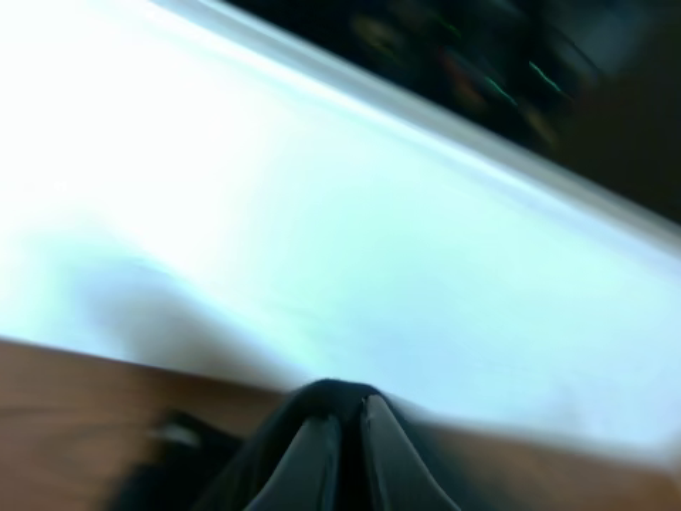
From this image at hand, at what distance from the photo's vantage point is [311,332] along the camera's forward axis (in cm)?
50.5

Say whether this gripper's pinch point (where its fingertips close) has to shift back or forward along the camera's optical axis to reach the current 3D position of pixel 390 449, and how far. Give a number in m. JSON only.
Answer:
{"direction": "back", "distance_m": 0.026}

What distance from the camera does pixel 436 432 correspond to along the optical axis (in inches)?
25.65

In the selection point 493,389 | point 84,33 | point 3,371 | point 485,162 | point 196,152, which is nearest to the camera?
point 84,33

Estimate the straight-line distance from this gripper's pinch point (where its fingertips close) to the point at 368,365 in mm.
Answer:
473

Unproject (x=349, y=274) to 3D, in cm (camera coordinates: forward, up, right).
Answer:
(45.2, -1.9, 0.9)

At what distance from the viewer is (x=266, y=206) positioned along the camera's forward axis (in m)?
0.390

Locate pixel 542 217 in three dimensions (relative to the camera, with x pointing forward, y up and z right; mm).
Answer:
(424, 35, 188)

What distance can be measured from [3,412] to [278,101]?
373 mm

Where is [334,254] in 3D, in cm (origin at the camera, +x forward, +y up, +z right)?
(43.3, 0.1, -0.6)

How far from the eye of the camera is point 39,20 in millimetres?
284

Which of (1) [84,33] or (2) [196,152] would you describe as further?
(2) [196,152]

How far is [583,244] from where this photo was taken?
0.454 metres

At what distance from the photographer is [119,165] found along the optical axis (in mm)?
352

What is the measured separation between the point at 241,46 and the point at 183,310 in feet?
0.868

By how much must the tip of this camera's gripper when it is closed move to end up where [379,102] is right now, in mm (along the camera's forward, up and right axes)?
(248, 148, 28)

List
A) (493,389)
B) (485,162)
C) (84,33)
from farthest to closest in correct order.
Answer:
(493,389) → (485,162) → (84,33)

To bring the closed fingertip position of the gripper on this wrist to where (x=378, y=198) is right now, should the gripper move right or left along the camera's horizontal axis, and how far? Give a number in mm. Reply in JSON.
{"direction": "right", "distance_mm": 31}

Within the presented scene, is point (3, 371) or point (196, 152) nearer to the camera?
point (196, 152)

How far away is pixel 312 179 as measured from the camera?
0.375 m

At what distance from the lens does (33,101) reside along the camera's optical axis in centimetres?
31.6

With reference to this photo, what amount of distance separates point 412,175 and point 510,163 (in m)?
0.089

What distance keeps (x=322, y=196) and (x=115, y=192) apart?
0.540 feet

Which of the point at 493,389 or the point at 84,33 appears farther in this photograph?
the point at 493,389

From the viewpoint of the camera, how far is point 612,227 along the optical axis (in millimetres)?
441

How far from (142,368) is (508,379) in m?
0.458

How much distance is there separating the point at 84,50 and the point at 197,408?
14.52 inches
